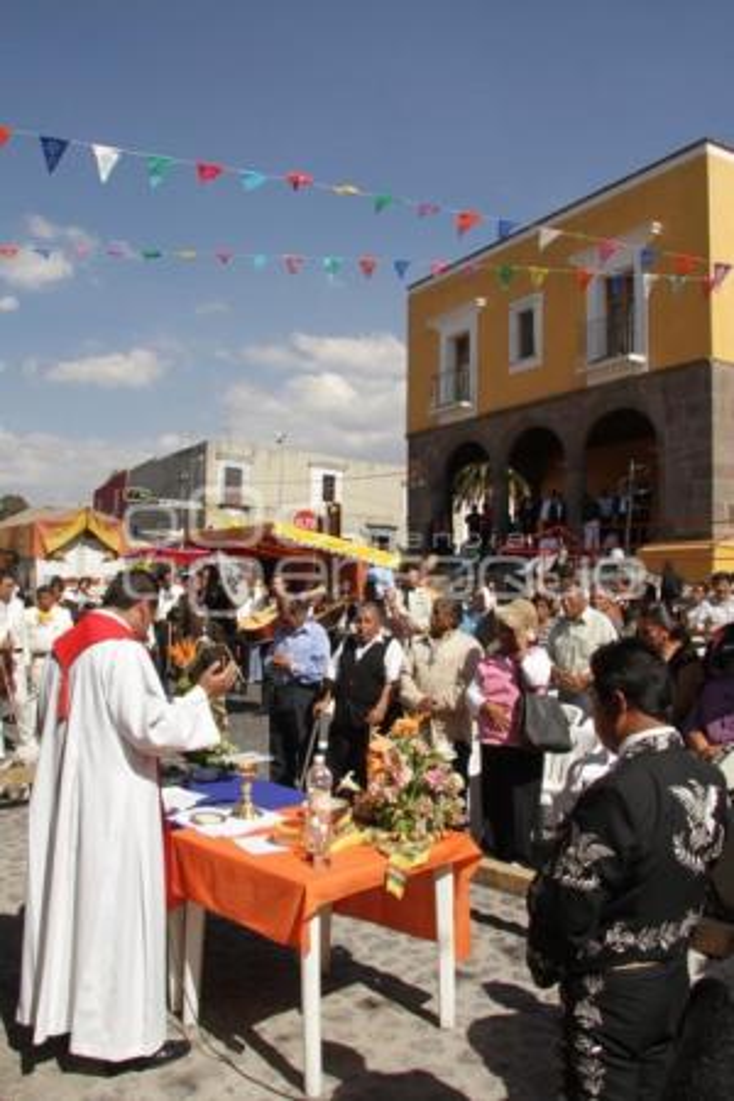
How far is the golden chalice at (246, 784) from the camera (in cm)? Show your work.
Endpoints: (246, 756), (246, 820)
Real size ≈ 29.5 cm
Size in pixels = 820 − 756 = 64 px
Focal length ≈ 960 px
Distance = focal length × real size / size in pixels = 960 × 29.5 / 64 = 442.5 cm
